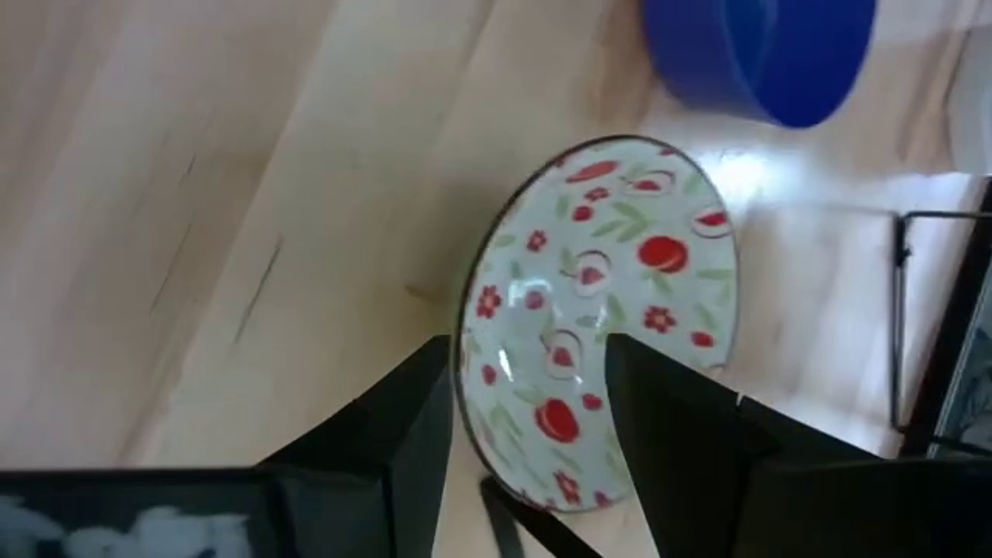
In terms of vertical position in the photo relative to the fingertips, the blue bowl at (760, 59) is further up.
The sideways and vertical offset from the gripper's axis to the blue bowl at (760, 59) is 12.4 cm right and 7.0 cm up.
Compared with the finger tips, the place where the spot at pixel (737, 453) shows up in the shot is lower.
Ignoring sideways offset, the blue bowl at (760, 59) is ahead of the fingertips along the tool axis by 17.7 cm.
